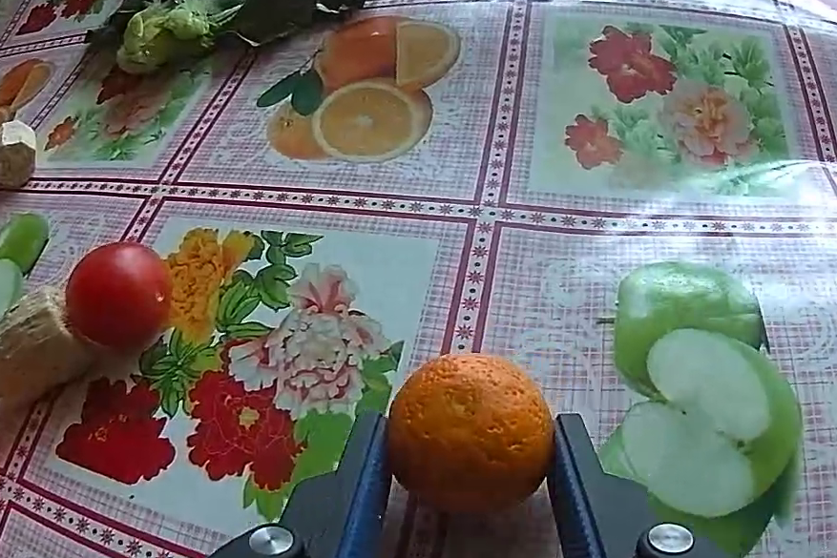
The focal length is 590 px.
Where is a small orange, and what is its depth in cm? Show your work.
Pixel: (468, 433)
Opposite edges: (388, 433), (554, 433)
Size in pixels = 554 − 388 = 166 px
True size ≈ 3.1 cm
Distance from the camera = focal length × true size / size in pixels = 590 × 3.1 / 166 = 11.0 cm
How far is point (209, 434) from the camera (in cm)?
14.0
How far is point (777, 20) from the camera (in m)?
0.222
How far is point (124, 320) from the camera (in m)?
0.143
